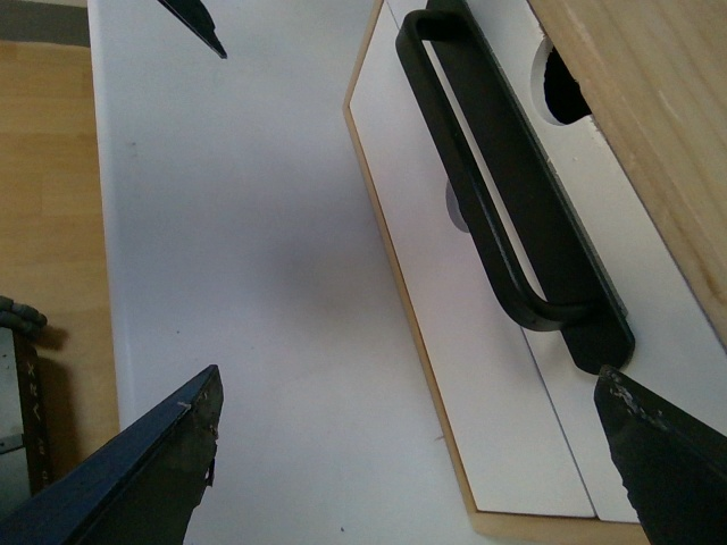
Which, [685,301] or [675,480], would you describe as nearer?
[675,480]

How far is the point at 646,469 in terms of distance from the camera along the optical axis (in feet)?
0.275

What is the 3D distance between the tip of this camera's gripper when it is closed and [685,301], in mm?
100

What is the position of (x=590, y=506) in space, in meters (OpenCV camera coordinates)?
(0.092, 0.093, 0.182)

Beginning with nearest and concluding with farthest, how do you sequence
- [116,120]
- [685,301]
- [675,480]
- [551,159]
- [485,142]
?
[675,480] < [685,301] < [551,159] < [485,142] < [116,120]

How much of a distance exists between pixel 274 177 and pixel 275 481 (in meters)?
0.217

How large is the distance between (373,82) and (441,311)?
7.02 inches

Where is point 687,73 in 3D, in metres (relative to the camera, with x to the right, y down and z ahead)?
(0.124, -0.078, 0.171)

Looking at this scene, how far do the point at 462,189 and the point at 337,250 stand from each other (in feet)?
0.553

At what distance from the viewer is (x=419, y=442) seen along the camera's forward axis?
0.293m

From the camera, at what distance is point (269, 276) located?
315mm

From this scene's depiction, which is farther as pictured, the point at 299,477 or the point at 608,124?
the point at 299,477

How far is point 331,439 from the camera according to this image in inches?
10.98

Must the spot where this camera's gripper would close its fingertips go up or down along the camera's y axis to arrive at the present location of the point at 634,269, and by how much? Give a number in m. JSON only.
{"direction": "up", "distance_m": 0.025}

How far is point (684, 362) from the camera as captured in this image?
14.0 centimetres

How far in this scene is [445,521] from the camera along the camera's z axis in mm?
275

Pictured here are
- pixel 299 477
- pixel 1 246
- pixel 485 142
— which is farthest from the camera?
pixel 1 246

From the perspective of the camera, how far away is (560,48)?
169 millimetres

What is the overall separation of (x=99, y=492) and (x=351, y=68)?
1.413 ft

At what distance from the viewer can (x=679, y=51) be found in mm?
177

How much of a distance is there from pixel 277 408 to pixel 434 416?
104 millimetres

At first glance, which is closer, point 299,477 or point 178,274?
point 299,477

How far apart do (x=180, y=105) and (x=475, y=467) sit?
34.0 cm

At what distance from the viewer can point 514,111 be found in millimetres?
192

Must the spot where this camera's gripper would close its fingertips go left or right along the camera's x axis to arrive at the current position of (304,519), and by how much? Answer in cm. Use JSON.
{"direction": "left", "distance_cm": 4.1}

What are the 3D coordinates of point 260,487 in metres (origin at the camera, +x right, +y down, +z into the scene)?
(-0.059, 0.120, 0.257)

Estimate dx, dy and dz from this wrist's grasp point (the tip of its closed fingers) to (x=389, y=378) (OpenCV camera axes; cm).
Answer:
(0.9, 4.6, 20.6)
